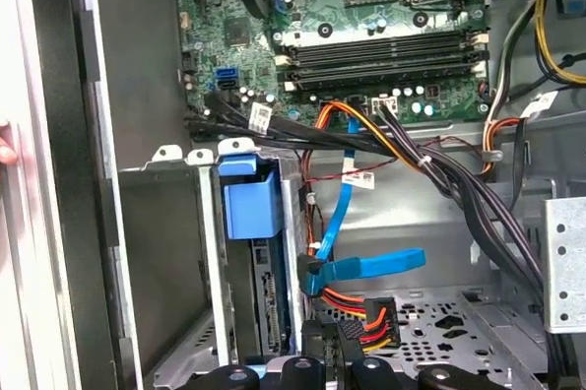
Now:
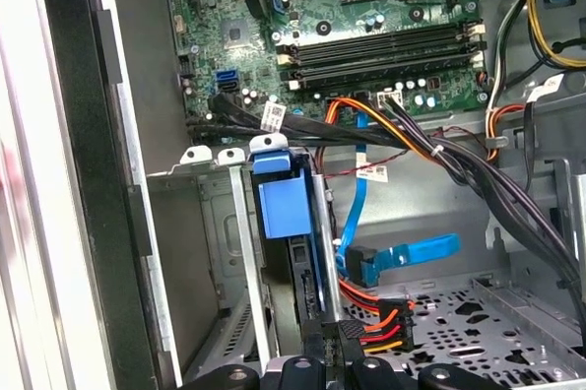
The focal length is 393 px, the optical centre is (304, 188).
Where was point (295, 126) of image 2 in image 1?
[282, 128]
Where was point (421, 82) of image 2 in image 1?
[419, 89]
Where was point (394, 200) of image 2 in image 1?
[387, 206]
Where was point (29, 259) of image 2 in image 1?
[36, 236]
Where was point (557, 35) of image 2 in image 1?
[570, 48]
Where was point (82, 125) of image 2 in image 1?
[59, 119]
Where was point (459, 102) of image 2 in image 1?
[459, 112]
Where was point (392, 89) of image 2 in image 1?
[388, 95]
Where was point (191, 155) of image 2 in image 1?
[163, 153]
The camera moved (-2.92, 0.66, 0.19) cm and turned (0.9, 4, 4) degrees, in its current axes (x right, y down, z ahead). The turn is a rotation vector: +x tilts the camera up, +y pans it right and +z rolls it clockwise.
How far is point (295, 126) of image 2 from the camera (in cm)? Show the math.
In image 1: (282, 128)
Lens distortion: small
Without the rotation = (282, 128) rotated by (-0.9, -4, -4) degrees = (250, 137)
Shift in x = 250 - 295 = -45 px
Pixels from centre = 250 - 304 = -54 px
Depth = (focal length · move right - pixels from centre · move ahead) / shift = (393 · (-2.92) - (-54) · 0.19) / (-45) = (-1147.56 - (-10.26)) / (-45) = -1137.3 / (-45) = 25.3 cm
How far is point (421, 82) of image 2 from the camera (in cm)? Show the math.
In image 1: (419, 89)
Lens distortion: small
Without the rotation = (419, 89) rotated by (-0.9, -4, -4) degrees = (383, 91)
Shift in x = 383 - 421 = -38 px
Pixels from centre = 383 - 304 = 79 px
Depth = (focal length · move right - pixels from centre · move ahead) / shift = (393 · (-2.92) - 79 · 0.19) / (-38) = (-1147.56 - 15.01) / (-38) = -1162.57 / (-38) = 30.6 cm
